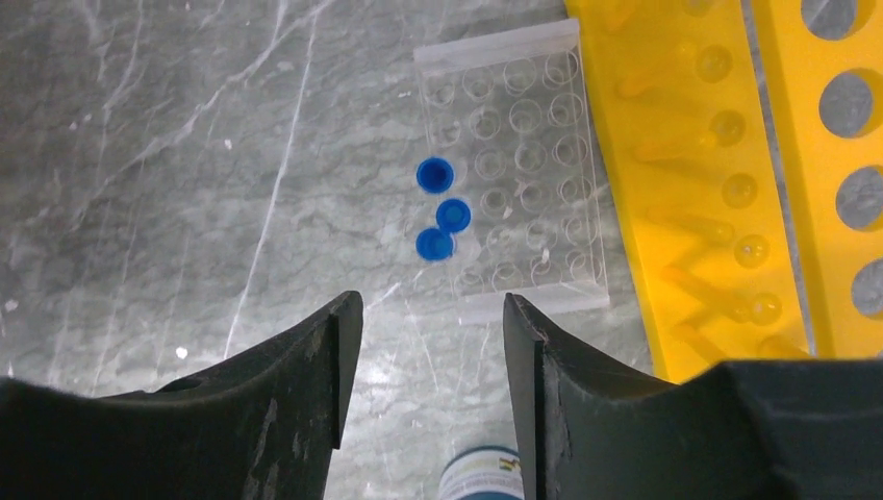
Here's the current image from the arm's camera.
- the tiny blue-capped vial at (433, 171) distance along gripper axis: 4cm
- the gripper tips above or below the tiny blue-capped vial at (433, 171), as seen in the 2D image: below
